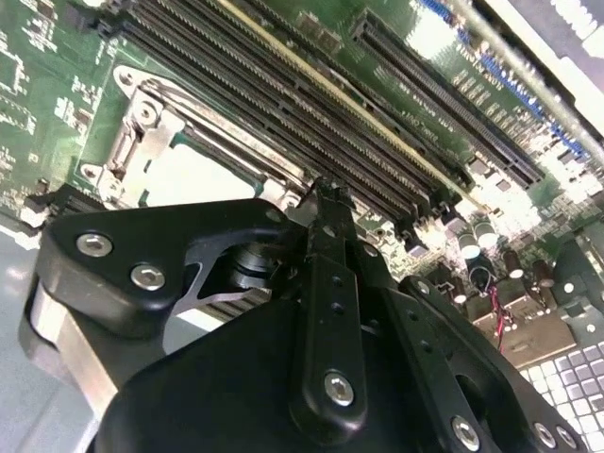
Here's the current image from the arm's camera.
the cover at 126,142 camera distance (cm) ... 15.4
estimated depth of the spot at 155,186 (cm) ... 16.7
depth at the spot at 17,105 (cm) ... 15.7
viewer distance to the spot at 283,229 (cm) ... 10.8
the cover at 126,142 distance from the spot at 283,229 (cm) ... 8.9
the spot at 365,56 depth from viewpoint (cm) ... 12.8
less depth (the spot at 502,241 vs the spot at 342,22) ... spot at 342,22
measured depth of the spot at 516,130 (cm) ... 13.8
